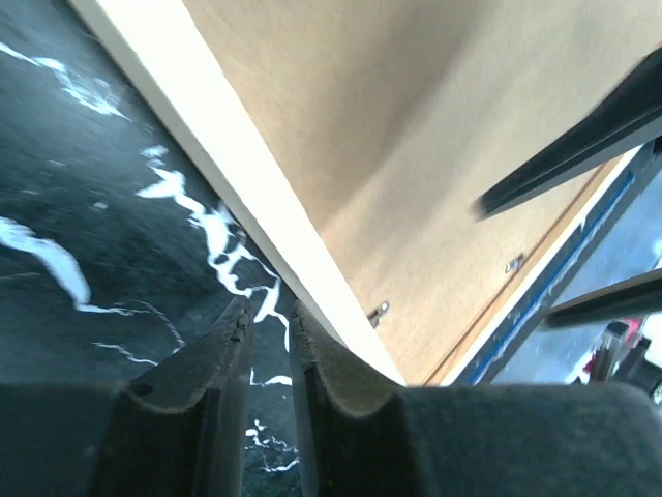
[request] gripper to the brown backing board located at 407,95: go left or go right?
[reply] right
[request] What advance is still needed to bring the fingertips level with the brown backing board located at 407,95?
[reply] ~6.7 centimetres
